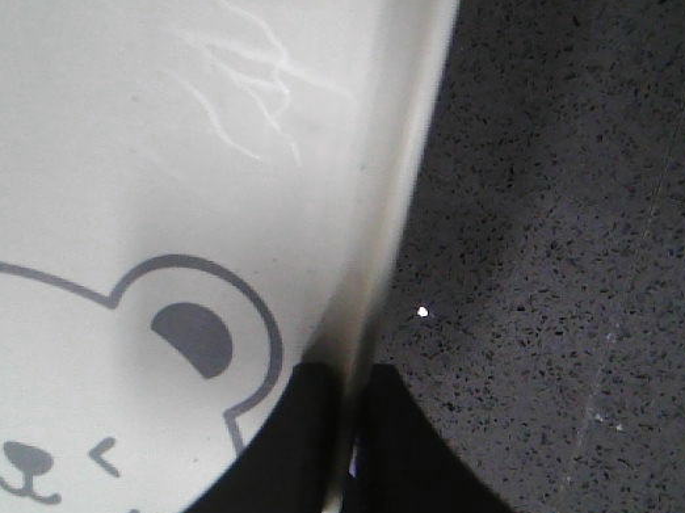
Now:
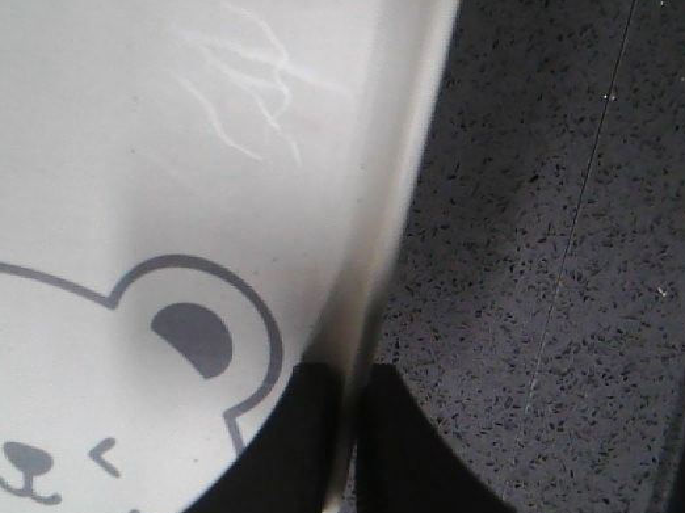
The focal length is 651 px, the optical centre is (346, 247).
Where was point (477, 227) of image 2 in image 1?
[602, 49]
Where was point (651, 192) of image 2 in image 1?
out of view
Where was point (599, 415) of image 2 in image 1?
out of view
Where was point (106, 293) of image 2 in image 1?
moved
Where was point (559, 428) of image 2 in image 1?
[680, 252]
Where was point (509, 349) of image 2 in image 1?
[631, 174]
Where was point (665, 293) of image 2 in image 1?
out of view
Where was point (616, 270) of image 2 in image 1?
out of view
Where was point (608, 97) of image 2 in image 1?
out of view
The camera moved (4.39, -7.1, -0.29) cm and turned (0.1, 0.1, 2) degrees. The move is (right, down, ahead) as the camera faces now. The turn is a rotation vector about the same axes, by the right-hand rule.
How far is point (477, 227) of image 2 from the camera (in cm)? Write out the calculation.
Same point in image 1: (602, 49)
Lens distortion: small
Corrected for the turn = (602, 49) rotated by (-0.1, -0.1, -2) degrees = (594, 42)
Parallax in y = 42 - 227 = -185 px
Pixels from centre = 42 - 247 = -205 px
Depth = (focal length × move down - pixels from centre × move ahead) / parallax = (651 × (-7.1) - (-205) × (-0.29)) / (-185) = (-4622.1 - 59.45) / (-185) = -4681.55 / (-185) = 25.3 cm
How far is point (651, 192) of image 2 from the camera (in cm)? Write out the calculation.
Same point in image 1: out of view, so can't triangulate
Estimated depth ≈ 24.6 cm
